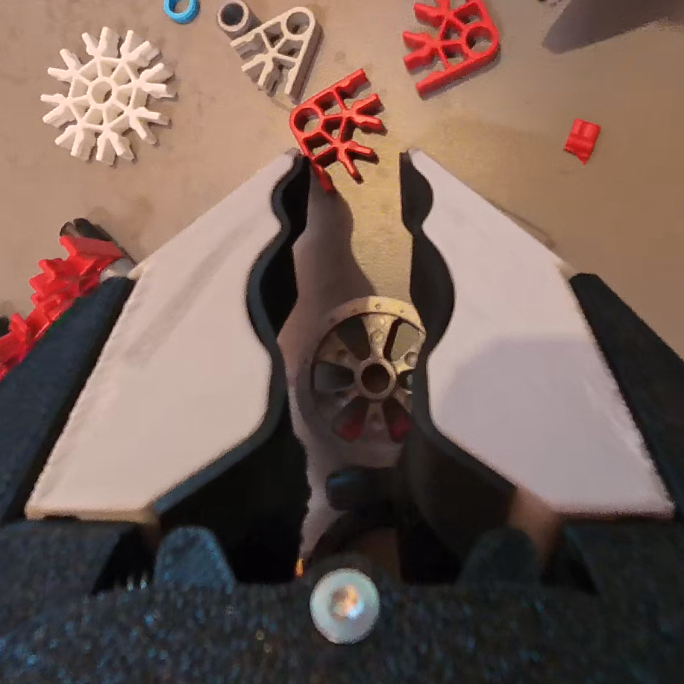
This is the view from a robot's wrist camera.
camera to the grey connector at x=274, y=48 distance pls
5.7 in.

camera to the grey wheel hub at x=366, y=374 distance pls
5.9 in.

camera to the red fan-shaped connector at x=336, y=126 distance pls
5.9 in.

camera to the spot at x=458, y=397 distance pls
3.0 in.

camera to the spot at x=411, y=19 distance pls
5.6 in.

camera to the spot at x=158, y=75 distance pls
6.1 in.

